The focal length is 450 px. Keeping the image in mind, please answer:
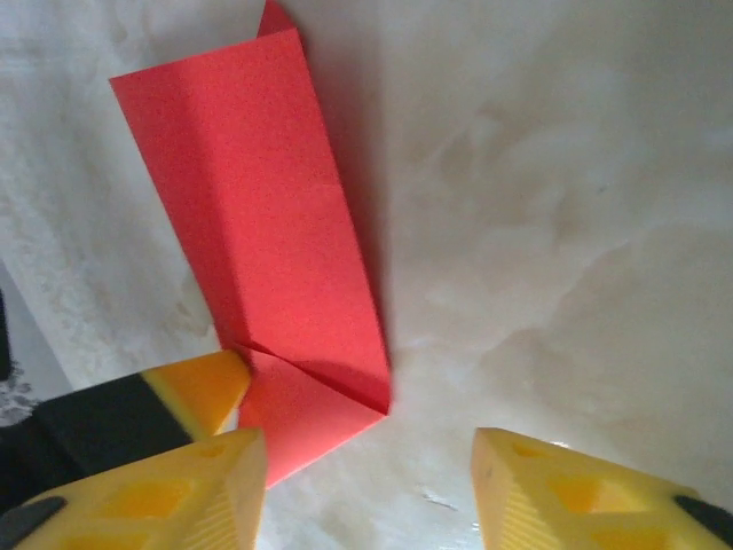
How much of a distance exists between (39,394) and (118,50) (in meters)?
0.62

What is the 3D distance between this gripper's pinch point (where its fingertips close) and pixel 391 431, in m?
0.05

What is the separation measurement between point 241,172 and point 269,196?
0.01m

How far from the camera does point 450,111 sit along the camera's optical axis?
0.276ft

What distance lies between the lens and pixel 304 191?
118 mm

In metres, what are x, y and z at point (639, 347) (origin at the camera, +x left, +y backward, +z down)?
(-0.047, -0.078, 0.012)

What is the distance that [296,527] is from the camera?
229 millimetres

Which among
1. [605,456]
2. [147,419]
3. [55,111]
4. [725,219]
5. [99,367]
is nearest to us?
[725,219]

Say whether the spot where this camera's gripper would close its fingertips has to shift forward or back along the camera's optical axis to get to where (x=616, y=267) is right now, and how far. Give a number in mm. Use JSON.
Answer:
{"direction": "back", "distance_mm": 18}

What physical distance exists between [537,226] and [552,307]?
0.02 meters

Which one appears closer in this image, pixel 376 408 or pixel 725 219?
pixel 725 219

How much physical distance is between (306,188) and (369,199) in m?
0.02

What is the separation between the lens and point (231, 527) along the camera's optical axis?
73 mm

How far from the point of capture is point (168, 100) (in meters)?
0.14

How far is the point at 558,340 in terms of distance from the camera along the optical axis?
0.09 meters

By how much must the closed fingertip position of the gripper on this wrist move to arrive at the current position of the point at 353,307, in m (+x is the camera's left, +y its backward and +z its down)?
(0.004, -0.031, -0.028)

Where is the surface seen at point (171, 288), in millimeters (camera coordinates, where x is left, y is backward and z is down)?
(94, -215, 4)

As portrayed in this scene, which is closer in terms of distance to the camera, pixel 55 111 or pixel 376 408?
pixel 376 408

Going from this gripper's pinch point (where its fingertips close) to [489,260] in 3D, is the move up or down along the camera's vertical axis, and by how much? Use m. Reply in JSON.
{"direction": "up", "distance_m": 0.039}

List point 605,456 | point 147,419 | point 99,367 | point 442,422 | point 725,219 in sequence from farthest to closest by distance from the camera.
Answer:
point 99,367
point 147,419
point 442,422
point 605,456
point 725,219

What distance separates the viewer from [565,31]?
6.7 cm

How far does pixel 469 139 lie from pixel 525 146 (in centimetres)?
1.1

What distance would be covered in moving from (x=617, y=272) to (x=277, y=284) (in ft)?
0.32

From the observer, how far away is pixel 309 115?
0.11 meters

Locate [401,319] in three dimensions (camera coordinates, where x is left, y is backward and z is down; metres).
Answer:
(-0.009, -0.115, 0.010)

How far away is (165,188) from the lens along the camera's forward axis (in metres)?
0.17

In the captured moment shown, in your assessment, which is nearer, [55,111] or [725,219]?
[725,219]
